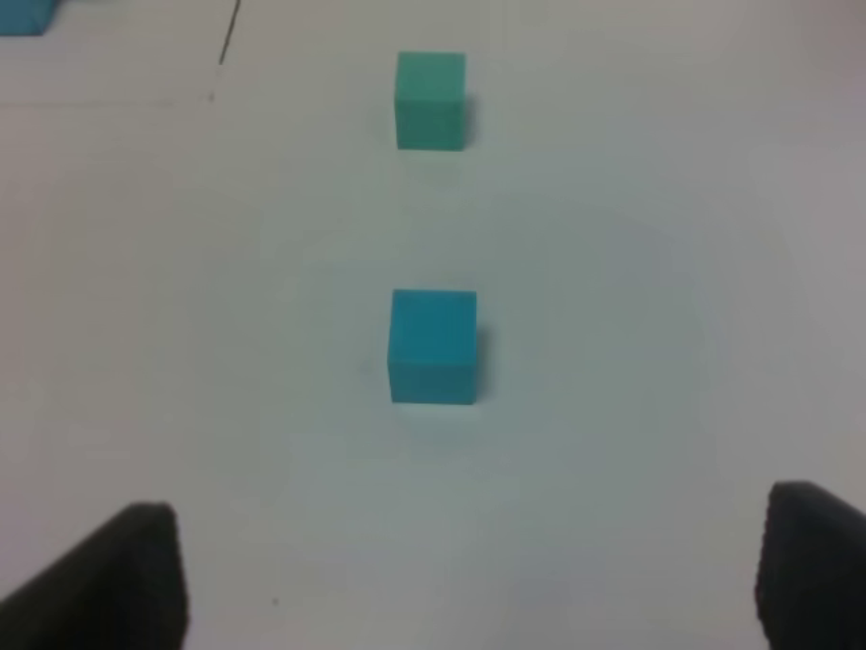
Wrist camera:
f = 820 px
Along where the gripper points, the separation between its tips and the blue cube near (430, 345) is 0.243 metres.
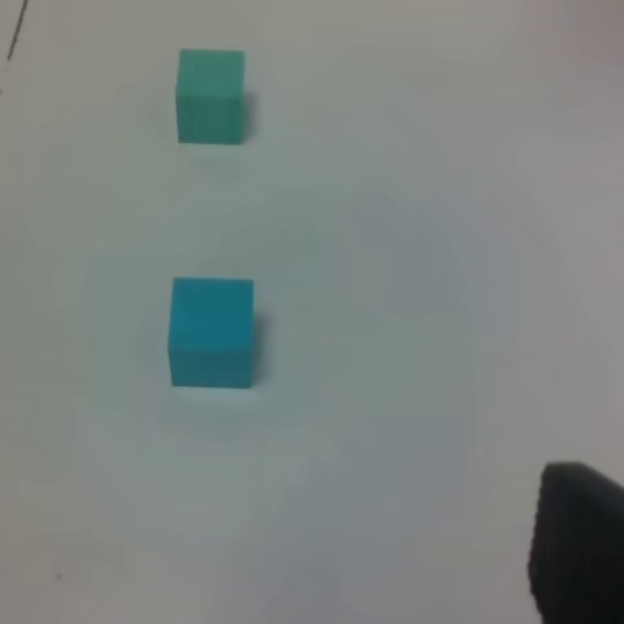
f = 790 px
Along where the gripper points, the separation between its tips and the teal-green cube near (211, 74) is 0.403 metres.
